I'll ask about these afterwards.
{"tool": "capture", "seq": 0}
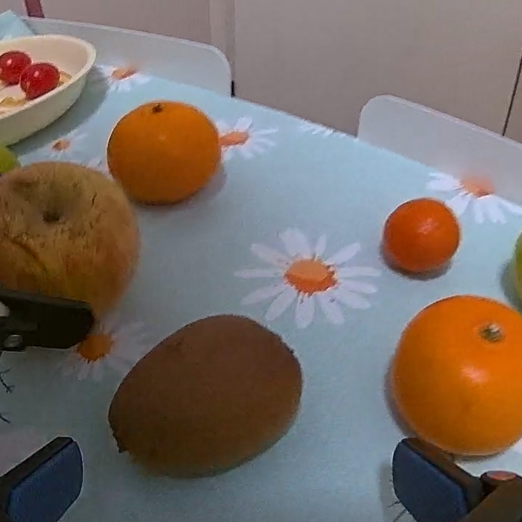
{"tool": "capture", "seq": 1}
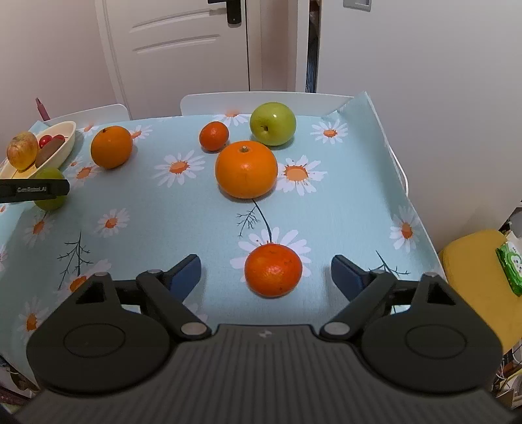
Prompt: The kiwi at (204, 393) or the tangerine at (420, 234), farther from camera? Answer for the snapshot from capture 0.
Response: the tangerine

